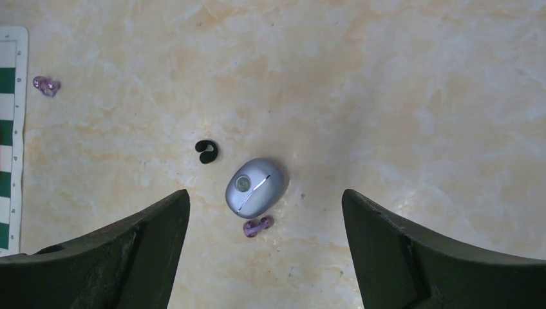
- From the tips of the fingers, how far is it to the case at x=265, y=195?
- Approximately 11.9 centimeters
